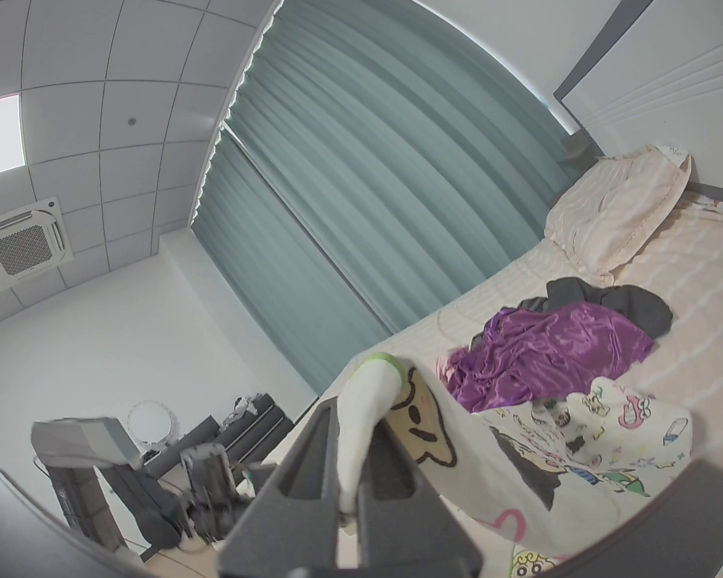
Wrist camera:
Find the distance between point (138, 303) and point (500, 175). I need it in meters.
3.84

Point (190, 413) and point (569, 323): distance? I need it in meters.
3.26

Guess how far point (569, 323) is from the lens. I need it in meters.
0.42

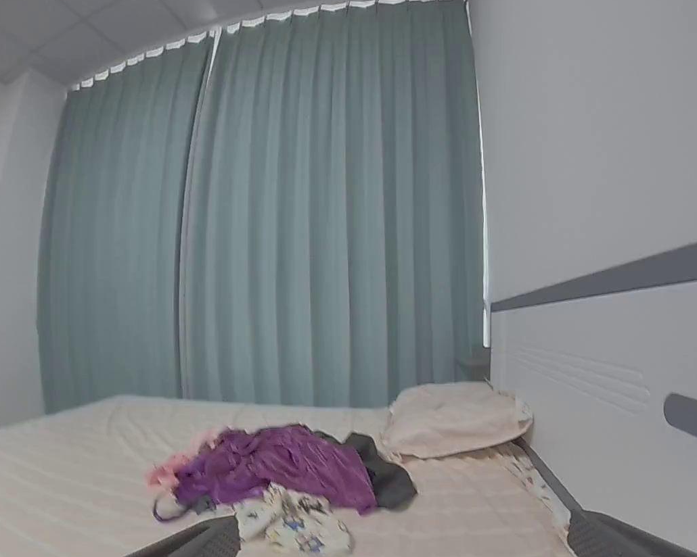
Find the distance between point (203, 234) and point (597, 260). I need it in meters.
2.09

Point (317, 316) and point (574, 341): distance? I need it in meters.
1.47

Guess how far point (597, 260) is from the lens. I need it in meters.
0.53

